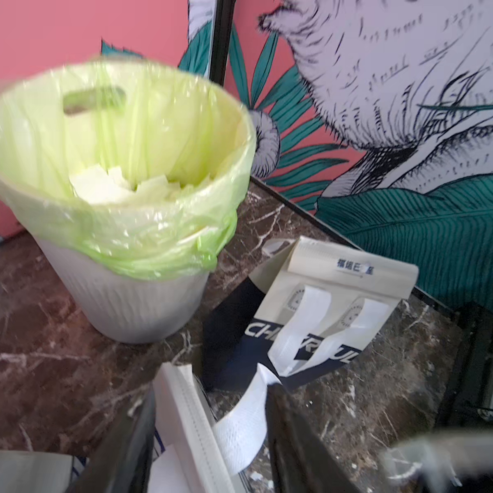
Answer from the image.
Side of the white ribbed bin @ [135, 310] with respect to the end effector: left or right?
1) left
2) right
1
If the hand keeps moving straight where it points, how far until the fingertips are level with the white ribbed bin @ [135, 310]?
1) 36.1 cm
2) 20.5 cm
2
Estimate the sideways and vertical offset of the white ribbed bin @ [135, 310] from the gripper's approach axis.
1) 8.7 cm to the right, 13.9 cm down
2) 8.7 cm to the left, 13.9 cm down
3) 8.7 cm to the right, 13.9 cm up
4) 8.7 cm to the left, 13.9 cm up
2
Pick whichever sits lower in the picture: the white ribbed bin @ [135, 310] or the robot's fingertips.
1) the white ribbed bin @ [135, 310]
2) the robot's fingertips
2
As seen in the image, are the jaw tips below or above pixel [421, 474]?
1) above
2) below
1
